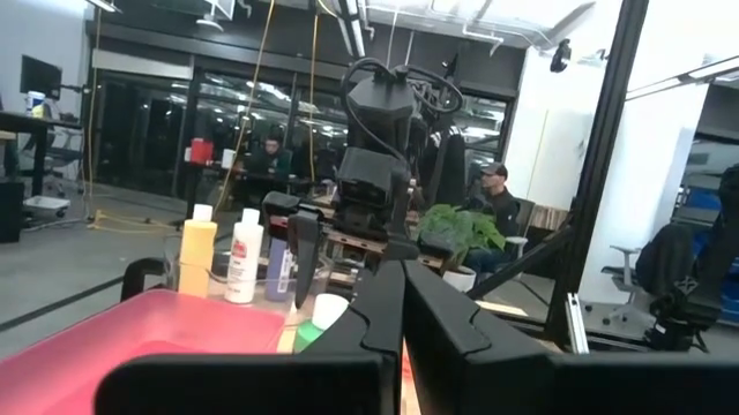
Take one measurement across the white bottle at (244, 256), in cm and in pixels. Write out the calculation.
Real size ~ 4.7 cm
Edges: (231, 254), (258, 258)
Size in the image = sqrt((258 - 231)**2 + (258 - 254)**2) = 27 px
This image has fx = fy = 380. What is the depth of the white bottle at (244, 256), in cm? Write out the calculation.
Distance = focal length * real size / size in the image = 380 * 4.7 / 27 = 66.1 cm
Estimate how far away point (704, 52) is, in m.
2.911
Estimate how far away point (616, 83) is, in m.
0.723
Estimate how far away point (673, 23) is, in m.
3.092
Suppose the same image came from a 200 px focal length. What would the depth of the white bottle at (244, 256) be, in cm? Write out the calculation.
Distance = focal length * real size / size in the image = 200 * 4.7 / 27 = 34.8 cm
